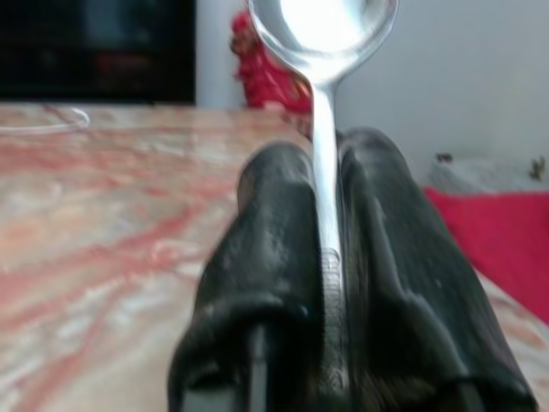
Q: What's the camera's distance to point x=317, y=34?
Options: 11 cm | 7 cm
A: 11 cm
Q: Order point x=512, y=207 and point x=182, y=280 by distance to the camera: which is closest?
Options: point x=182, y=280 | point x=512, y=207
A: point x=182, y=280
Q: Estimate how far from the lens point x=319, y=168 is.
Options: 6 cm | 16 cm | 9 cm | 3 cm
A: 9 cm
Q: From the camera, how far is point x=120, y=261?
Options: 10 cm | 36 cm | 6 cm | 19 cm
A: 36 cm
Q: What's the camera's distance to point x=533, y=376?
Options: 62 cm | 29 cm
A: 29 cm
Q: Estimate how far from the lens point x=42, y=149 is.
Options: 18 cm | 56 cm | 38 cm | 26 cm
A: 56 cm
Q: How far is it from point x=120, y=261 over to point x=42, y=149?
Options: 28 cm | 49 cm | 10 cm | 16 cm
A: 28 cm
